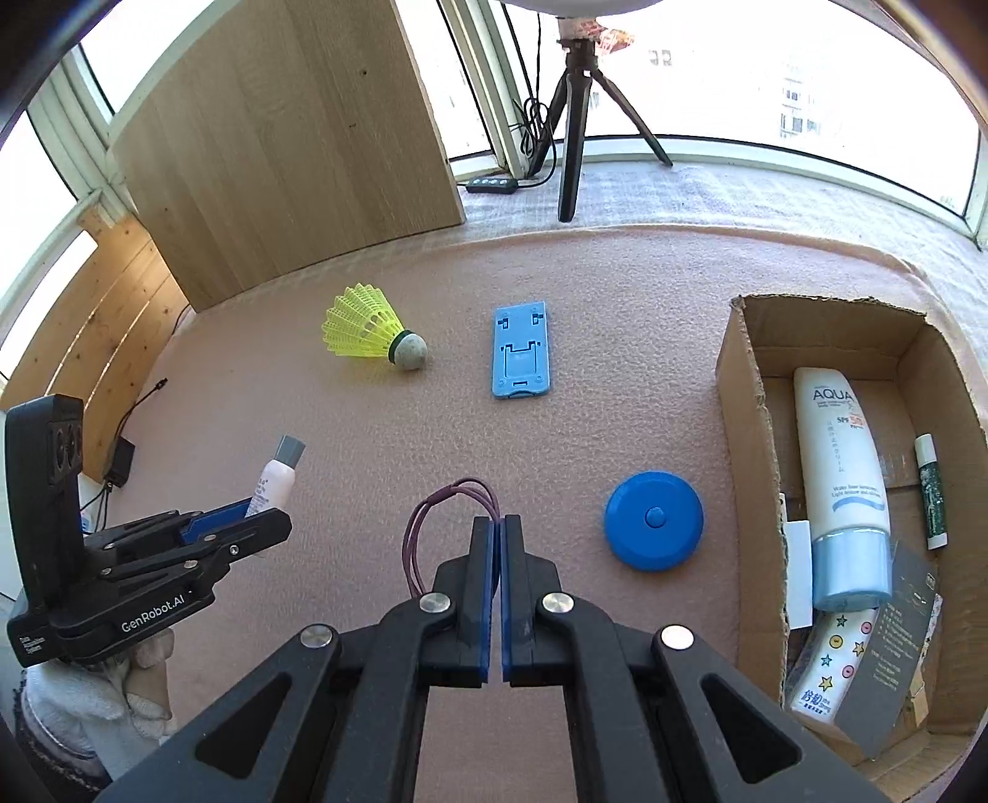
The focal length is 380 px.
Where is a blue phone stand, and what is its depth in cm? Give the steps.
Location: (523, 349)
Opposite edges: (492, 351), (549, 348)
Size in the image = √((549 - 492)² + (351 - 348)²) = 57 px
Actual size ≈ 3.8 cm
Depth = focal length × actual size / size in the image = 380 × 3.8 / 57 = 25.3 cm
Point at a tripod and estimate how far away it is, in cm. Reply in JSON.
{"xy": [578, 110], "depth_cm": 25.7}
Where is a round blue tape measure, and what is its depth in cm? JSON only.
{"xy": [653, 529], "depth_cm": 16.4}
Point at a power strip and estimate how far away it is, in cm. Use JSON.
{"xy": [495, 182], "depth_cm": 39.0}
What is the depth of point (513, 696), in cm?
15.3
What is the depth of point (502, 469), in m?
0.217
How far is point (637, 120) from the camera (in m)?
0.293
